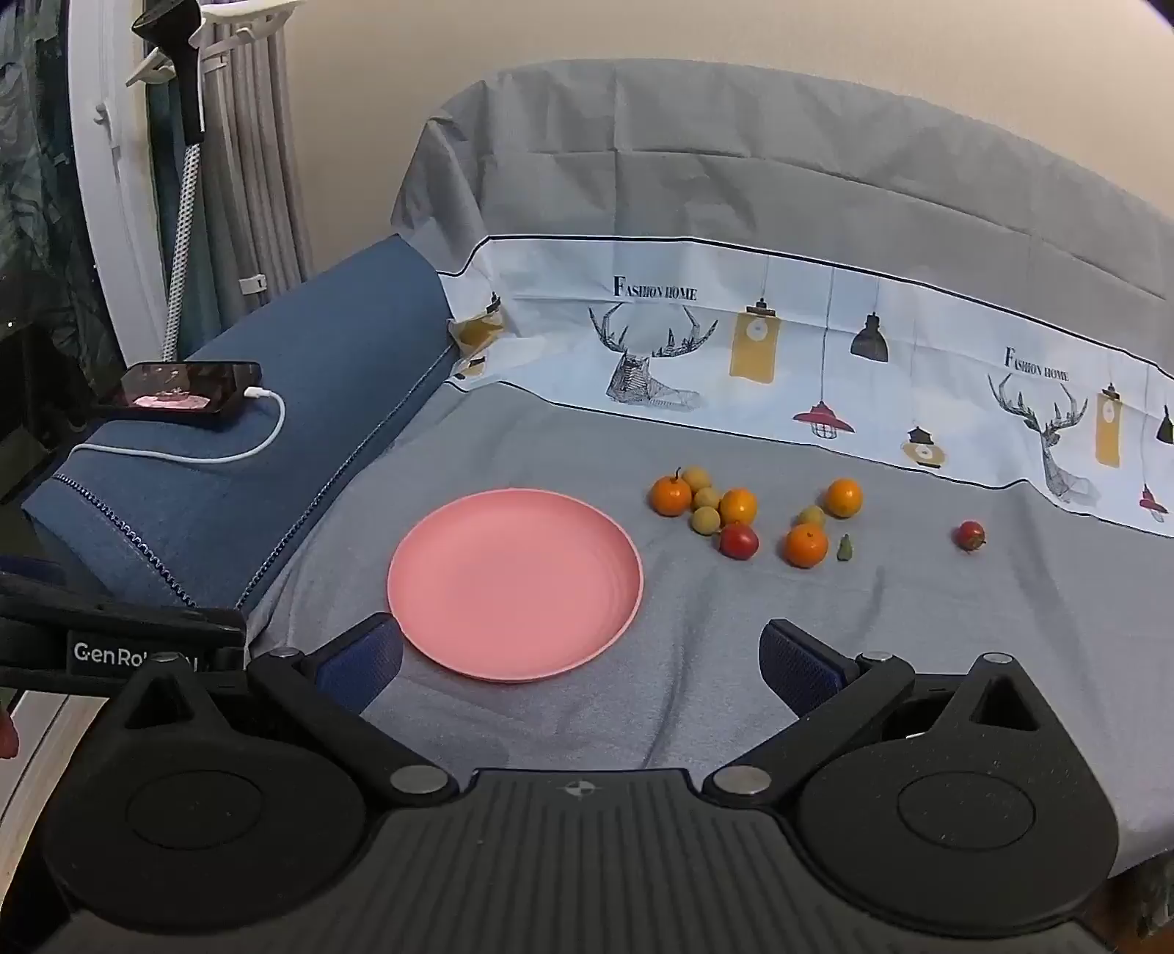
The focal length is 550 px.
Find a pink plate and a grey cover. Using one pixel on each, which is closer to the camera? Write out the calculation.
Pink plate: at (507, 584), depth ≈ 43.4 cm
Grey cover: at (845, 173), depth ≈ 58.6 cm
Comparison: 43.4 < 58.6
Answer: pink plate
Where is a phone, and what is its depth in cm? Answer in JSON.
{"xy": [185, 392], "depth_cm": 35.4}
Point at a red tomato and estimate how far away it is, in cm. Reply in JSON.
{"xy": [739, 541], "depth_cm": 46.1}
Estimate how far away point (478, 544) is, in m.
0.464
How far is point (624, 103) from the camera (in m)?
0.605
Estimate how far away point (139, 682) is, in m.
0.065
